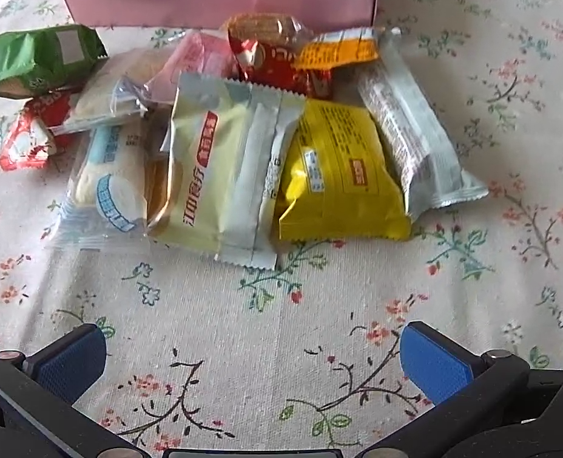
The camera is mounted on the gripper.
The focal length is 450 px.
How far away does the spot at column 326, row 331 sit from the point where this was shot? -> 7.3 inches.
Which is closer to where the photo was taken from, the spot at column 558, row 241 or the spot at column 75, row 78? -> The spot at column 558, row 241.
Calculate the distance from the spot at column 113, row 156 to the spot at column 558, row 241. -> 9.1 inches.
